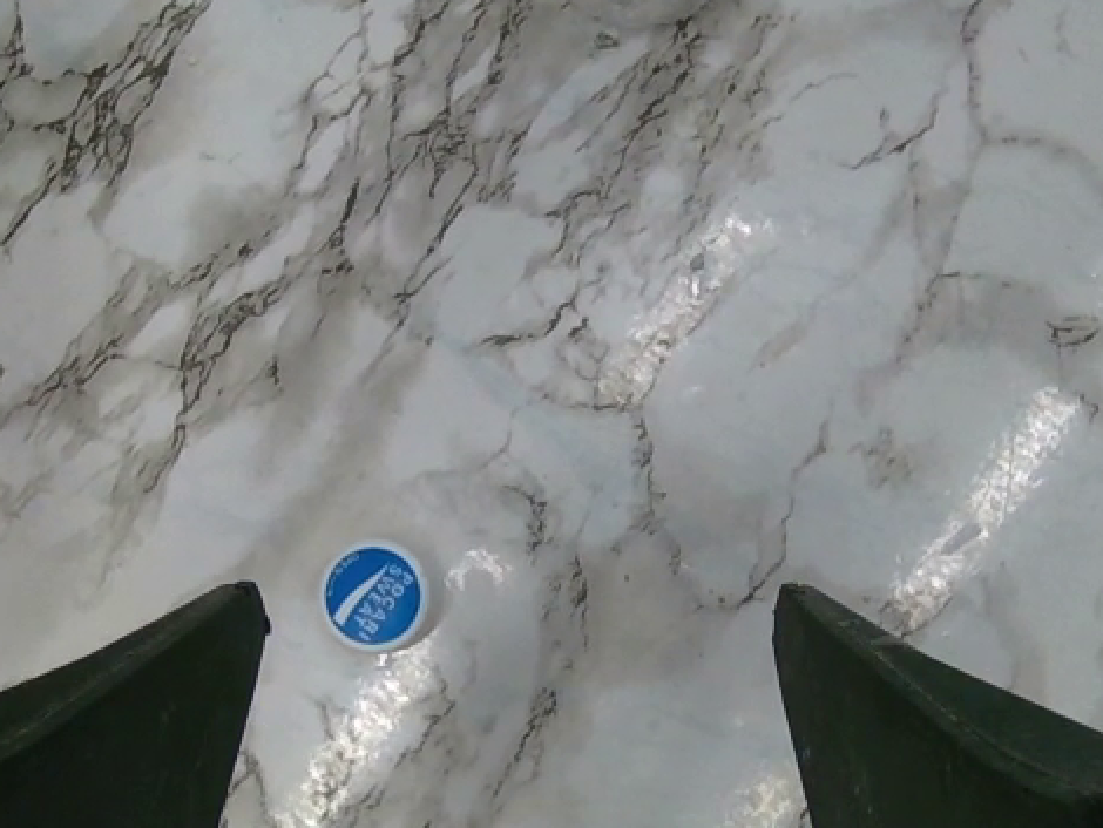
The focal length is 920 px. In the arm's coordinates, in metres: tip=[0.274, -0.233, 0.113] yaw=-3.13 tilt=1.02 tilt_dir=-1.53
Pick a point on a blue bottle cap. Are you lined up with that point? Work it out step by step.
Blue bottle cap: at (371, 585)
Going straight down, the gripper lands at: (550, 616)
Gap right in the picture ~ -0.044 m
Gap up in the picture ~ 0.008 m
Picture right, in the arm's axes = (cos(yaw), sin(yaw)) = (cos(-3.13), sin(-3.13)) = (-1.000, -0.012)
Picture up, in the arm's axes = (-sin(yaw), cos(yaw)) = (0.012, -1.000)
Move = gap right * picture right + gap up * picture up = -0.044 * (-1.000, -0.012) + 0.008 * (0.012, -1.000) = (0.044, -0.007) m
New position = tip + move = (0.274, -0.233) + (0.044, -0.007) = (0.318, -0.240) m
Length of the move = sqrt(0.044**2 + (-0.007)**2) = 0.045 m
Lined up (within 0.02 m)? 0.045 >= 0.02, so no
